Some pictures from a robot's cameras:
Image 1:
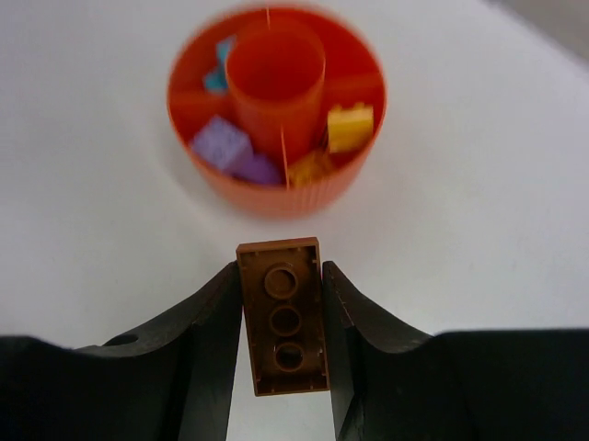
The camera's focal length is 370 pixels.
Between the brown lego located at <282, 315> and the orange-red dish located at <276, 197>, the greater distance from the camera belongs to the orange-red dish.
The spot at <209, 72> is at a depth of 27.9 cm.
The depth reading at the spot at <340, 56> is 27.8 cm.
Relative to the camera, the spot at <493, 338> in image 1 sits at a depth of 3.4 cm.
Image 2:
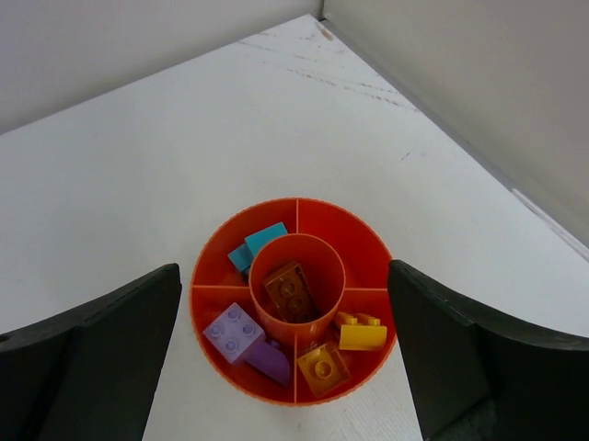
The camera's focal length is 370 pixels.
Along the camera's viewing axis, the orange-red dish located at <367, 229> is 27.3 cm out.
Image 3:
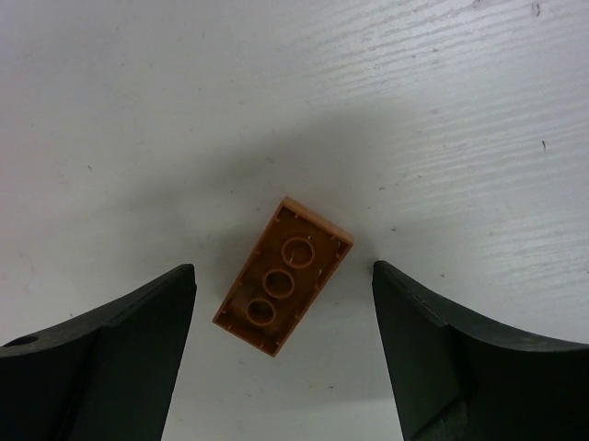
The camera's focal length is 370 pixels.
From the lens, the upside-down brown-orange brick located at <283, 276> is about 14.9 cm away.
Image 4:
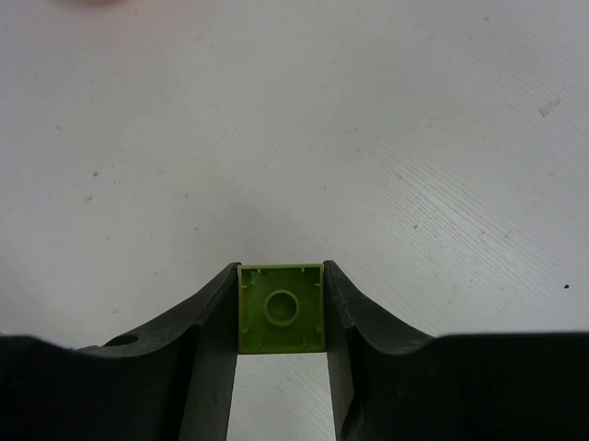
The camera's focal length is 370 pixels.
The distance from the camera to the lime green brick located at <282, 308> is 13.1 cm.
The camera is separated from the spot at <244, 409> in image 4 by 34.2 cm.
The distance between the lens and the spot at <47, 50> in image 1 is 36.5 cm.
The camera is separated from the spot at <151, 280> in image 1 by 30.1 cm.
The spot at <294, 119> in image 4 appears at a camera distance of 33.9 cm.
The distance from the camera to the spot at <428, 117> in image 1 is 34.6 cm.
